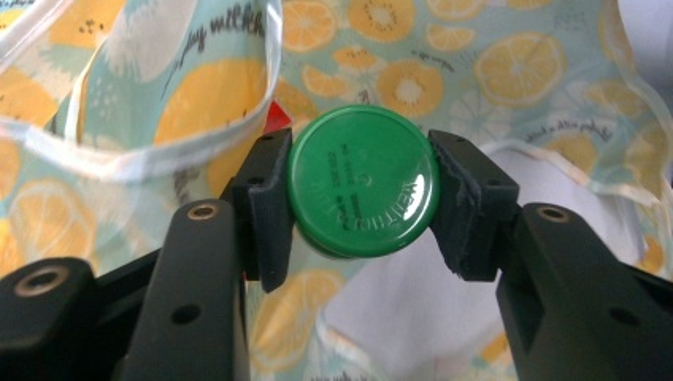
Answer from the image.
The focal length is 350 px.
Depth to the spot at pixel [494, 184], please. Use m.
0.073 m

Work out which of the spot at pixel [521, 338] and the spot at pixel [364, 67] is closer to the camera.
the spot at pixel [521, 338]

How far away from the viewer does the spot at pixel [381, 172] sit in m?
0.080 m

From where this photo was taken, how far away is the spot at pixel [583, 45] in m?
0.202 m

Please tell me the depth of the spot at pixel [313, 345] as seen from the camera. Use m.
0.180 m

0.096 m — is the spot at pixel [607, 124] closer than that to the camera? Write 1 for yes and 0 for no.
0

